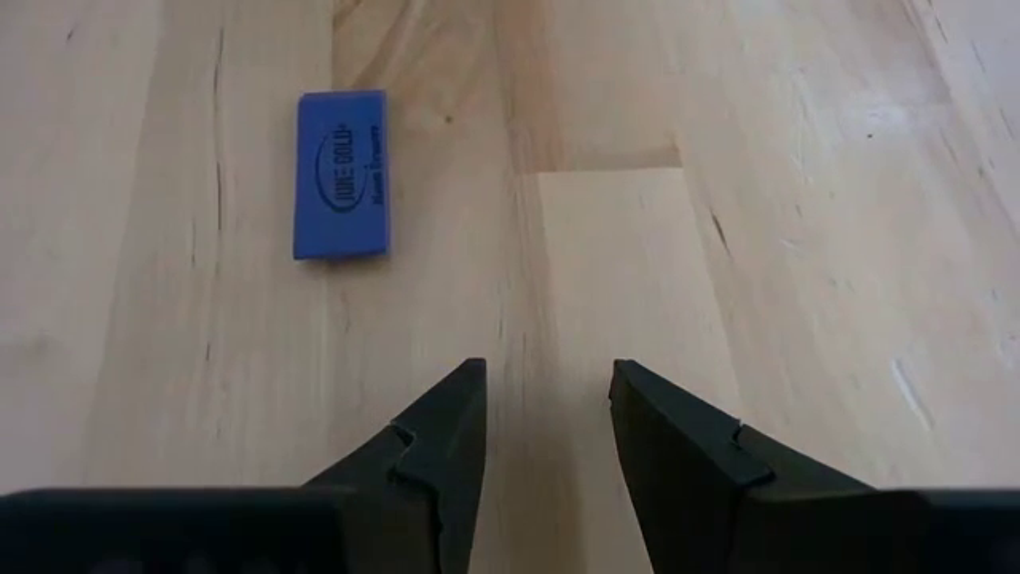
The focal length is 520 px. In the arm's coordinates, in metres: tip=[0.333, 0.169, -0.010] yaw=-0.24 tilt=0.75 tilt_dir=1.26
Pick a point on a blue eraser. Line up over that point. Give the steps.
Blue eraser: pixel (341, 206)
Spot straight below the gripper: (551, 384)
Offset right in the image: about -0.049 m
Offset up in the image: about 0.039 m
Image right, in the arm's axes = (cos(yaw), sin(yaw)) = (cos(-0.24), sin(-0.24)) = (0.971, -0.238)
Image up, in the arm's axes = (-sin(yaw), cos(yaw)) = (0.238, 0.971)
Move = offset right * image right + offset up * image up = -0.049 * (0.971, -0.238) + 0.039 * (0.238, 0.971) = (-0.038, 0.050) m
New position = tip + move = (0.333, 0.169) + (-0.038, 0.050) = (0.295, 0.219) m
Distance to move = sqrt((-0.038)^2 + 0.050^2) = 0.063 m
Already lined up (within 0.02 m)? 0.063 >= 0.02, so no
